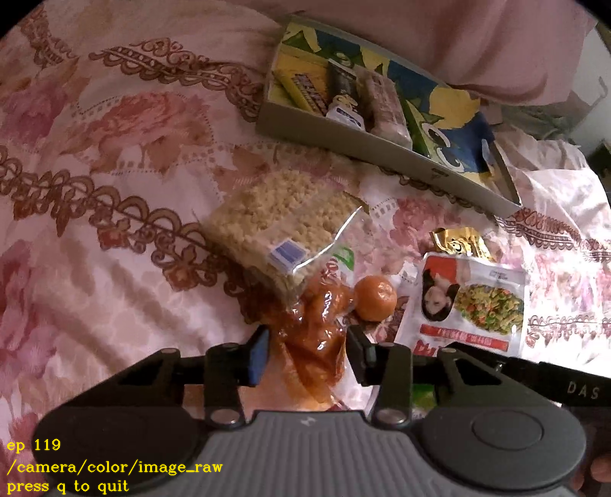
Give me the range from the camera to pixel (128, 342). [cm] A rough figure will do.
12 cm
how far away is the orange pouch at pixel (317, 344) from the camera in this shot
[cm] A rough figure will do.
15 cm
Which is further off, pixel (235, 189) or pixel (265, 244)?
pixel (235, 189)
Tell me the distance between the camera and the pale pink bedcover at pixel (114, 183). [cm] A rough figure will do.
16 cm
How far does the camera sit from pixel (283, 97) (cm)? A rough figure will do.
24 cm
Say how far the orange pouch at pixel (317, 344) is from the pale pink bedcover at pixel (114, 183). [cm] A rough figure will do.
17 cm
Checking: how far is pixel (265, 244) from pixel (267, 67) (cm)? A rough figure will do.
22 cm
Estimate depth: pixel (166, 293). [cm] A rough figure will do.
14 cm
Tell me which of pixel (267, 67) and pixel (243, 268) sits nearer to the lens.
pixel (243, 268)
